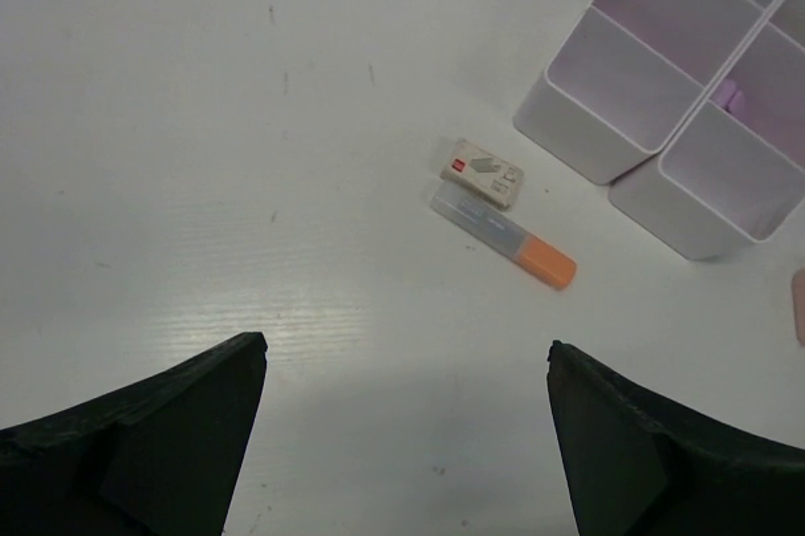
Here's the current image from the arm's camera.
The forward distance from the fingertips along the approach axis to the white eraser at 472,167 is 9.0 inches.
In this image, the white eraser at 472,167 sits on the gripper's right.
